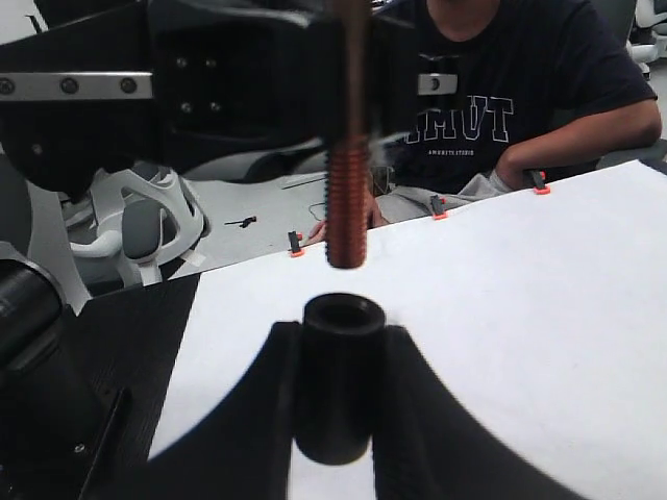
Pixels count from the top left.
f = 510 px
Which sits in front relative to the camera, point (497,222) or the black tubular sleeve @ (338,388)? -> the black tubular sleeve @ (338,388)
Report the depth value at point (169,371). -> about 51.2 cm
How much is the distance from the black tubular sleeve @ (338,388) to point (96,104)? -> about 10.2 cm
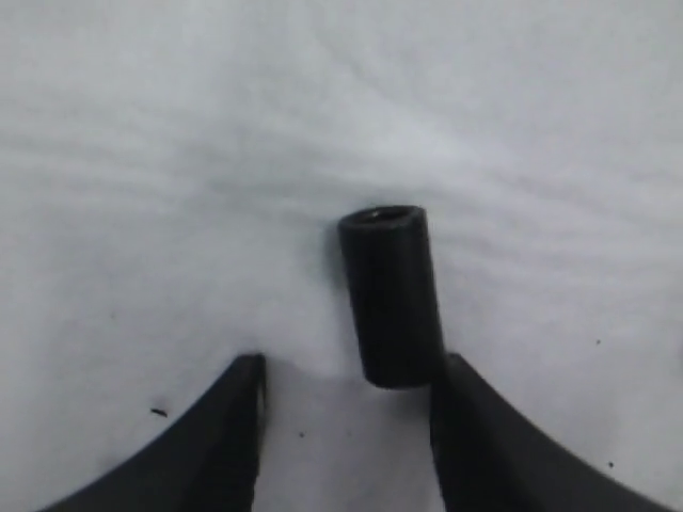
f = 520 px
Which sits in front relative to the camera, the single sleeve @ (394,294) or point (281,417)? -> the single sleeve @ (394,294)
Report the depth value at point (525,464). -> about 7.2 cm
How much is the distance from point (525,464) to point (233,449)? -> about 4.9 cm
